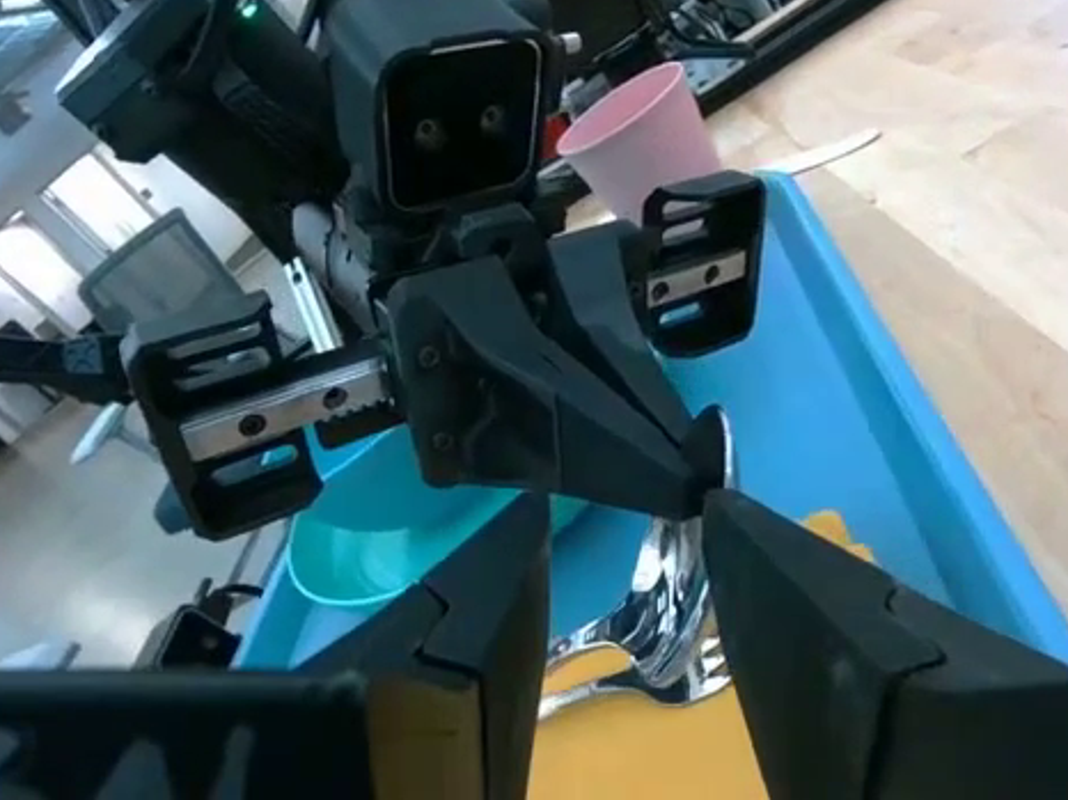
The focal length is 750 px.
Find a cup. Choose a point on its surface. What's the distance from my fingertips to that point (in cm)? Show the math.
Where the fingertips would meet: at (627, 518), depth ~ 10.9 cm
Cup: at (635, 145), depth ~ 39.0 cm
Ahead = object depth - fingertip depth = 39.0 - 10.9 = 28.1 cm
Right of the fingertips ~ 3.2 cm
Down from the fingertips ~ -14.8 cm
Straight-line distance = sqrt(ahead**2 + right**2 + down**2) = sqrt(28.1**2 + 3.2**2 + (-14.8)**2) = 31.9 cm
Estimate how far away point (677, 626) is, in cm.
15.5
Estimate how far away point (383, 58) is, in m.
0.176
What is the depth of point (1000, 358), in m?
0.271
